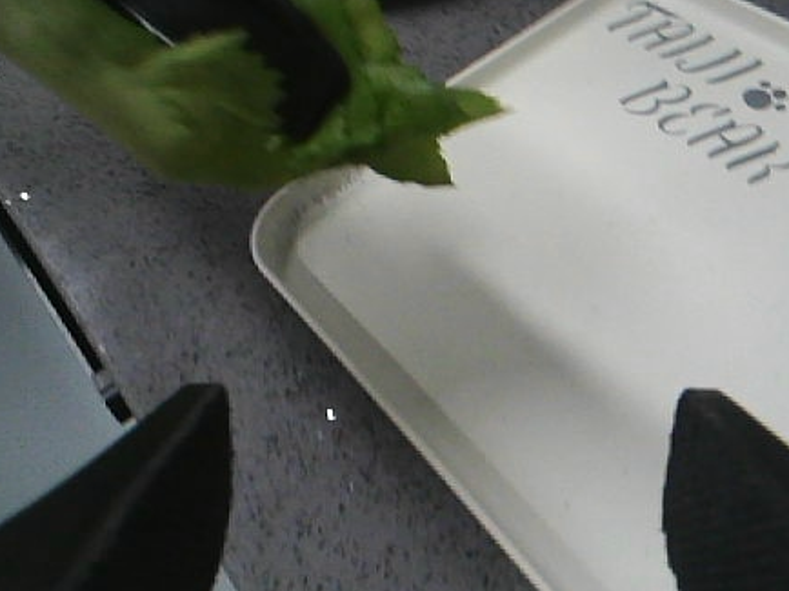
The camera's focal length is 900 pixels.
Up or down, going by the wrist camera, to point the end effector at the lettuce leaf?
Up

Measure the gap from the fingertips to the tray. Measure in m.
0.283 m

What's the approach distance from the fingertips to the lettuce leaf in m?
0.101 m

Side of the lettuce leaf with respect to the end effector: left or right?
Left

